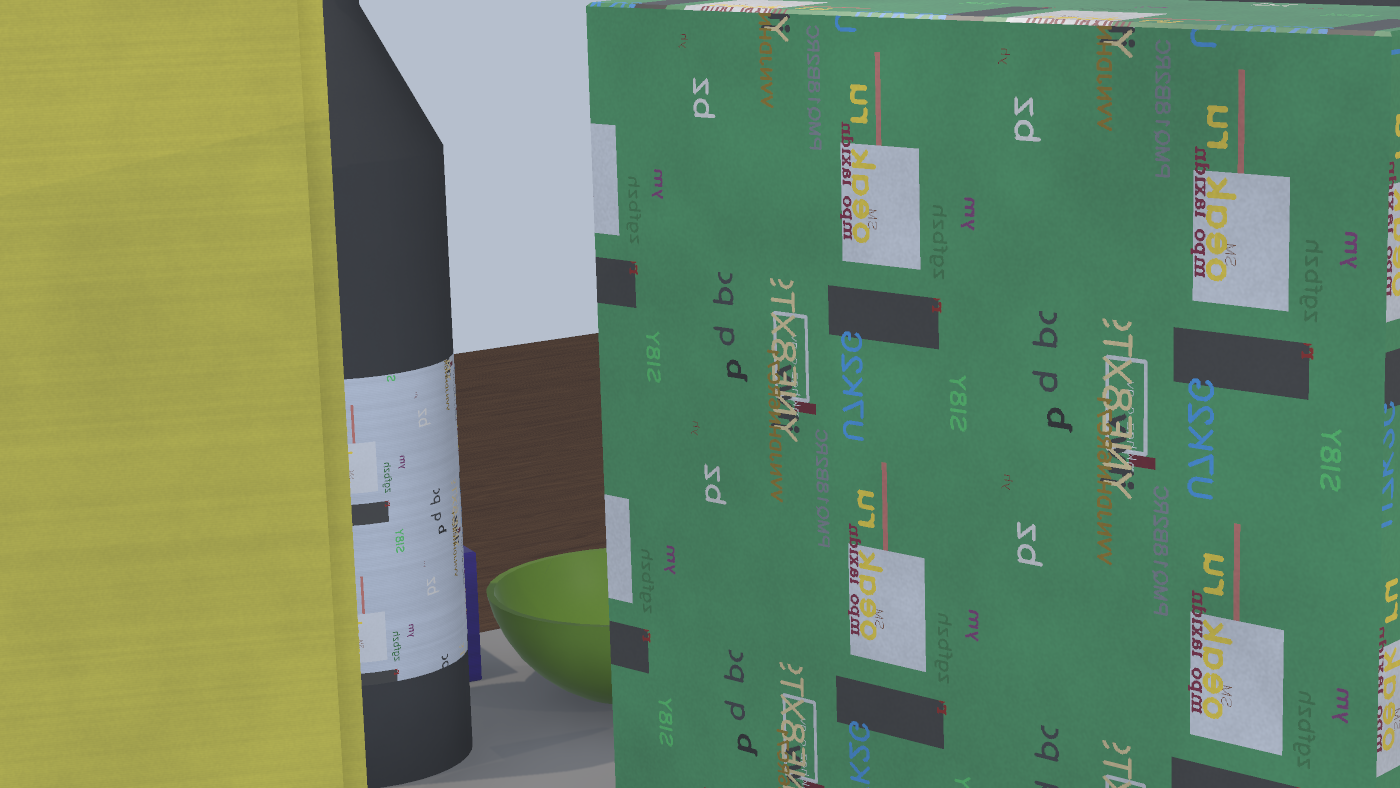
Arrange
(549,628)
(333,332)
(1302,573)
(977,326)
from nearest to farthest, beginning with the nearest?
(1302,573) → (977,326) → (333,332) → (549,628)

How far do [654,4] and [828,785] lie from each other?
16.9 cm

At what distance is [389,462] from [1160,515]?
1.755ft

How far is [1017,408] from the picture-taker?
54.2 cm

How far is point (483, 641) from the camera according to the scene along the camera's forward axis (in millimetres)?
1220

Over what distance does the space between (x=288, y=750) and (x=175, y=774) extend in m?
0.028

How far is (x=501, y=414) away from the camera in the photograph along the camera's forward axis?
5.261 metres

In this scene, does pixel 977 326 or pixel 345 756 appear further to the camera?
pixel 345 756

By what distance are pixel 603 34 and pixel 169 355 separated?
5.59 inches

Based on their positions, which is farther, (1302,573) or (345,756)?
(345,756)

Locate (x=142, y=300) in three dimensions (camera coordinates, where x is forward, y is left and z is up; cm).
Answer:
(66.3, 13.2, 2.2)

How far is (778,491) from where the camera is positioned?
589mm

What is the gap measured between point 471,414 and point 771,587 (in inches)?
184.86

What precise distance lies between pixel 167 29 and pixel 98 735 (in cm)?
17.2

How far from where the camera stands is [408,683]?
3.411 feet

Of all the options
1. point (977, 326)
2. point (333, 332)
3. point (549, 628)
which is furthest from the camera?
point (549, 628)

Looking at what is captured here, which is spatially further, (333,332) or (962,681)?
(333,332)

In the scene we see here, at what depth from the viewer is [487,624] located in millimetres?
3916

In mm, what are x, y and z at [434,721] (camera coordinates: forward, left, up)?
(1050, 99, -122)

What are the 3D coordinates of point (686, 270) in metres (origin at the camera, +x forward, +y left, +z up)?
(0.596, 0.003, 0.026)

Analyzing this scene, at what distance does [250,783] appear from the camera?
0.692 m

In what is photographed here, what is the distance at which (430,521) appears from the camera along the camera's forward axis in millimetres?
1037

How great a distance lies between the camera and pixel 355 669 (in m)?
0.695
